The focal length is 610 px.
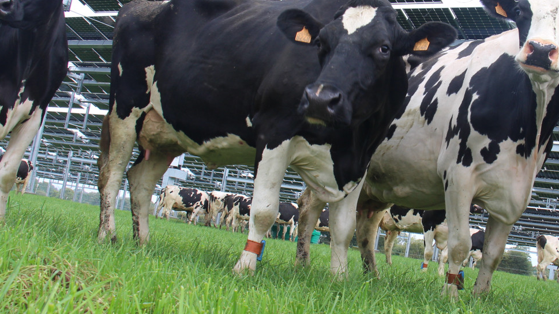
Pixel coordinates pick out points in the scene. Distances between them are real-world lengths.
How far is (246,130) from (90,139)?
26625 mm

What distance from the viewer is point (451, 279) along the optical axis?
424cm

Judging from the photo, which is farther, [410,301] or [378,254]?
[378,254]

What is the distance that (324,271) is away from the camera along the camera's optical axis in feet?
14.5

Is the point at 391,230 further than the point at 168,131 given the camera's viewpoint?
Yes

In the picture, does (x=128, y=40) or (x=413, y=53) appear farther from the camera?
(x=128, y=40)

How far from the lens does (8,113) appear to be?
463 centimetres

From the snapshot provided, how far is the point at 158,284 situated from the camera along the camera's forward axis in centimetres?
218

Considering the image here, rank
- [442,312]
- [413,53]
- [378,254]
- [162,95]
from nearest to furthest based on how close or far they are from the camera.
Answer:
[442,312], [413,53], [162,95], [378,254]

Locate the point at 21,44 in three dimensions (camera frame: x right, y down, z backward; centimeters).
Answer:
(-187, -82, -461)

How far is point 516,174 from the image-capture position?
4.25 metres

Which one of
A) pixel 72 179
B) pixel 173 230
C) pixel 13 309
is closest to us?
pixel 13 309

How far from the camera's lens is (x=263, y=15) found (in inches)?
183

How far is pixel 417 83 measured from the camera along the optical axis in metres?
5.61

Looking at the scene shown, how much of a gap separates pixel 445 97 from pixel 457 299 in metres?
1.90

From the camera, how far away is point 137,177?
5.55m

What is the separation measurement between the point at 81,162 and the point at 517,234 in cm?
2914

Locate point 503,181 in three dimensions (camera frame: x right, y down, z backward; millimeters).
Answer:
(1605, 179, -4258)

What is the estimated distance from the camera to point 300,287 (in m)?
2.92

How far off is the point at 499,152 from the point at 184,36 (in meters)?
2.63

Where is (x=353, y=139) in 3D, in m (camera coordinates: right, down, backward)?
(0.48, -0.12, -3.98)

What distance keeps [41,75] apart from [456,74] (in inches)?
132

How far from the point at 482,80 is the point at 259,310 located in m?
3.23
